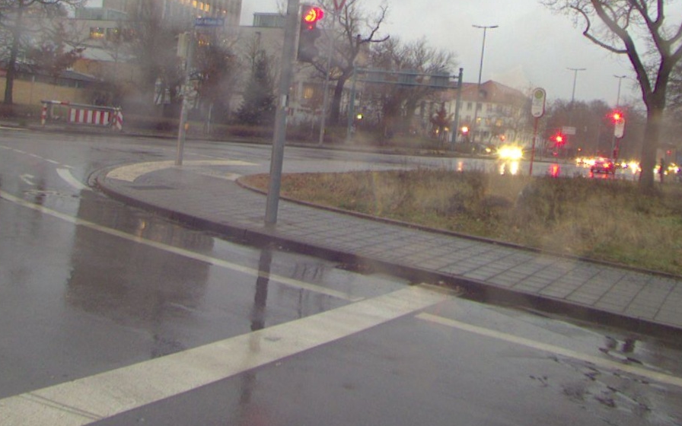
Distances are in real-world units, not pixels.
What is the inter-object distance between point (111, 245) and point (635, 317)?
568 centimetres

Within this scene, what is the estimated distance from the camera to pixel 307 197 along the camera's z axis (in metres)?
14.2

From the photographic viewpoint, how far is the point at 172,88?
68.7 metres

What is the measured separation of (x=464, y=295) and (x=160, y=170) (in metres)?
9.98

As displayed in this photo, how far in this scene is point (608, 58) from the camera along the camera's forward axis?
24.3 meters

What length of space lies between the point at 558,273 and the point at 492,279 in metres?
1.40

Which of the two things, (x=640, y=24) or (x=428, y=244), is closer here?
(x=428, y=244)

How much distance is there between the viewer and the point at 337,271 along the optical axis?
28.7 feet

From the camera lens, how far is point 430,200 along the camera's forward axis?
14300 millimetres

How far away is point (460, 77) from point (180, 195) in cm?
5790

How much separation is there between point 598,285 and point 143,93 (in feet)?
224

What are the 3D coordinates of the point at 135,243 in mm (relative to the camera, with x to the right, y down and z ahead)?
(-2411, 338, 8771)

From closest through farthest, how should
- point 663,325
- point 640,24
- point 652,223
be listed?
point 663,325
point 652,223
point 640,24

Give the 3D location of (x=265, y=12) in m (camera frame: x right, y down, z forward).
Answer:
(-1.16, -2.92, 11.11)

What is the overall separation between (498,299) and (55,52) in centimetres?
4098

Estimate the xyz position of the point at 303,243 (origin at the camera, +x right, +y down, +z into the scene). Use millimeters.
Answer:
(-510, 367, 9926)

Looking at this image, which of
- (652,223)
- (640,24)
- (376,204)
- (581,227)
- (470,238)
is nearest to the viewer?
(470,238)

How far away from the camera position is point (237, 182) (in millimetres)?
15811

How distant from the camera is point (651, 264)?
10816mm

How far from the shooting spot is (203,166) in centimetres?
1816

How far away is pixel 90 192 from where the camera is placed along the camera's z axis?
12.9 metres

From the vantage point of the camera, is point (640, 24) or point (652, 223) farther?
point (640, 24)

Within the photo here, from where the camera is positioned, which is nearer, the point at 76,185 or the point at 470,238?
the point at 470,238
